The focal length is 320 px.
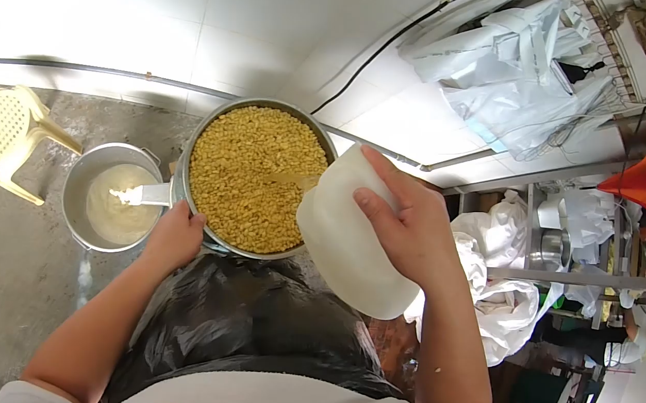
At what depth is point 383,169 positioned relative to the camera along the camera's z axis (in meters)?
0.321

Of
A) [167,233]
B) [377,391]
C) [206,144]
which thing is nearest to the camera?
[377,391]

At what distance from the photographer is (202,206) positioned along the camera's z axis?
0.511 meters

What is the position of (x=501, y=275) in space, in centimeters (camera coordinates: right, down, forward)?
(97.8, 35.3, 147.6)

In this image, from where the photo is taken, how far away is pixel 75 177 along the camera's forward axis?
85.5cm

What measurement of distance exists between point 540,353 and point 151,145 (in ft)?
12.118

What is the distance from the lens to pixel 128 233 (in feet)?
3.676

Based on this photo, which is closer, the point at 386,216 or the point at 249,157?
the point at 386,216

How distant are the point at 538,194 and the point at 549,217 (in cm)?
16.0

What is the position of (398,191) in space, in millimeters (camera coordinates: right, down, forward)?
(76, -11, 311)

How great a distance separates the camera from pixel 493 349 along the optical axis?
4.317 ft

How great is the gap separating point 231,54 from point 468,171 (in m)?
1.201

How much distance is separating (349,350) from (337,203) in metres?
0.159

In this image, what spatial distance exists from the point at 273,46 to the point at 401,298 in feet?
2.340

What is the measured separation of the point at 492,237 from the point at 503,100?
862 millimetres

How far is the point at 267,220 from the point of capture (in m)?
0.561

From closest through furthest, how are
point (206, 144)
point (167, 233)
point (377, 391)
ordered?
1. point (377, 391)
2. point (167, 233)
3. point (206, 144)

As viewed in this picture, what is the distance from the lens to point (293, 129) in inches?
23.88

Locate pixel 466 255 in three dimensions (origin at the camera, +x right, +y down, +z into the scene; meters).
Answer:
(0.640, 0.213, 1.280)

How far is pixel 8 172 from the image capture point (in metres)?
0.632

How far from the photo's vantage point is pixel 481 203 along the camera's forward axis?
1.630 meters

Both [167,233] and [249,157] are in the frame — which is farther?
[249,157]
